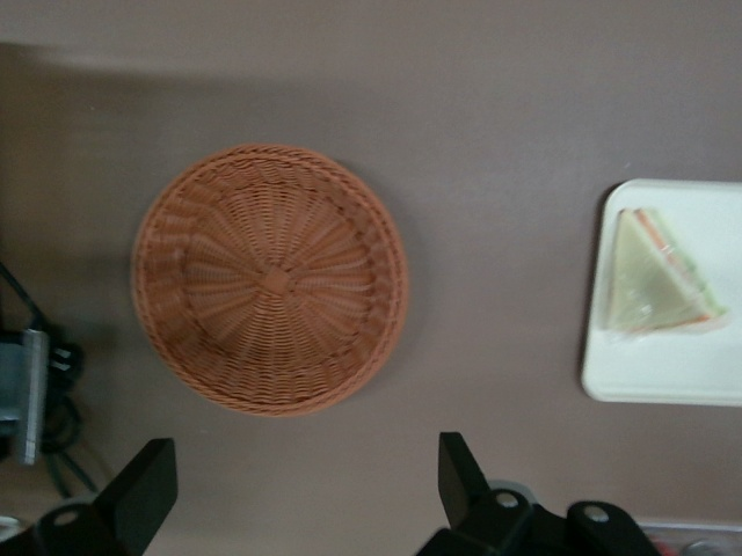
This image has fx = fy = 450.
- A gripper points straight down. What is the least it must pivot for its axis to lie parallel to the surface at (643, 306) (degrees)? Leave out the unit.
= 90
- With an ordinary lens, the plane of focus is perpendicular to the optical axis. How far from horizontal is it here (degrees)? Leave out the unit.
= 9
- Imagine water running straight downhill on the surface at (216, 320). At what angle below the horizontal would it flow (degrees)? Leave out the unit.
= 2
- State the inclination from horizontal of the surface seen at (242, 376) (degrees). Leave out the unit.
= 43
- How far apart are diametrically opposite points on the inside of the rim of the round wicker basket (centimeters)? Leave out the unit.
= 27.7
